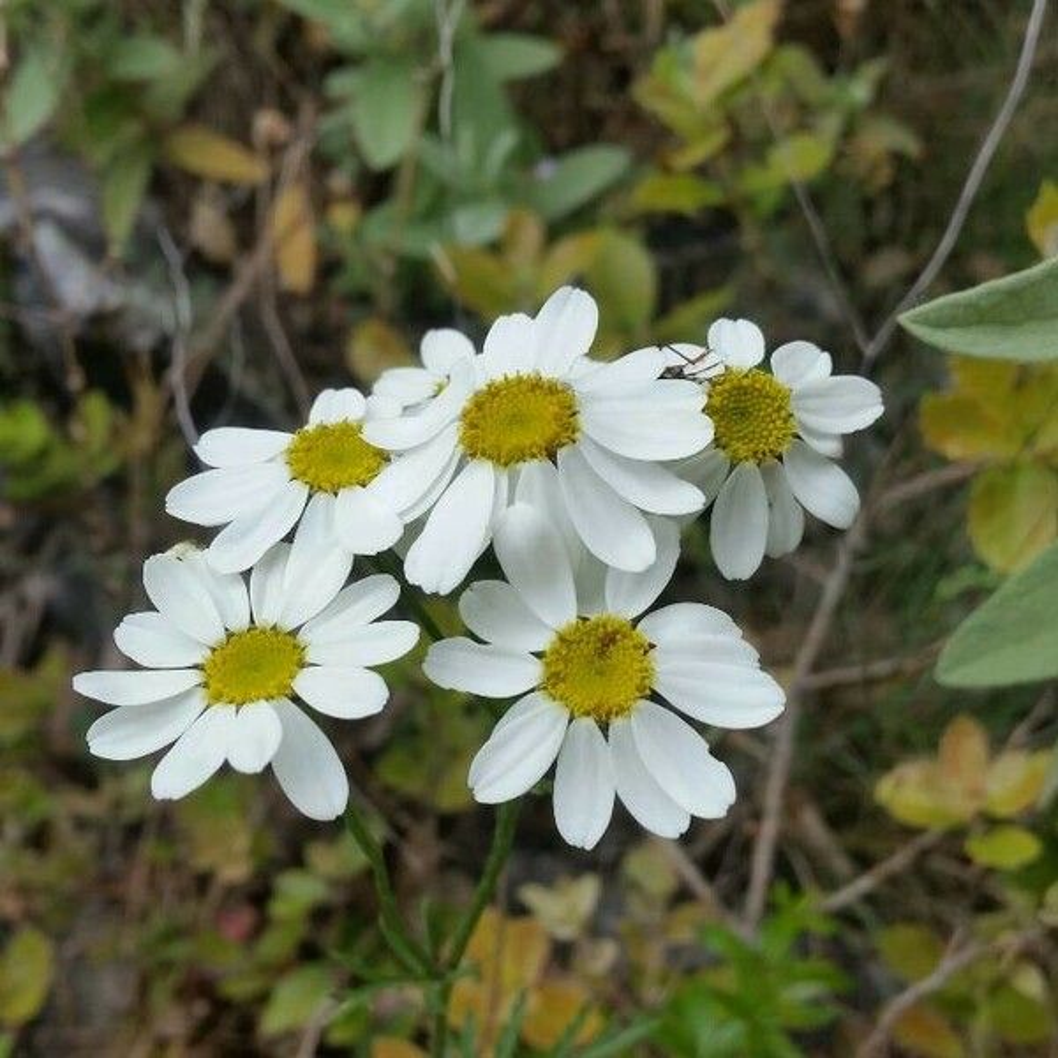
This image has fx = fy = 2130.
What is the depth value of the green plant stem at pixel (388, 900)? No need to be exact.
21 cm.
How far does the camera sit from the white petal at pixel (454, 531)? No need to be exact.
19 cm.
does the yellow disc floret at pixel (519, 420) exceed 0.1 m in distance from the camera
Yes.
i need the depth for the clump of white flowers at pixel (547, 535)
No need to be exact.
19 cm.
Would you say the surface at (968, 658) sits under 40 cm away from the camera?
Yes.
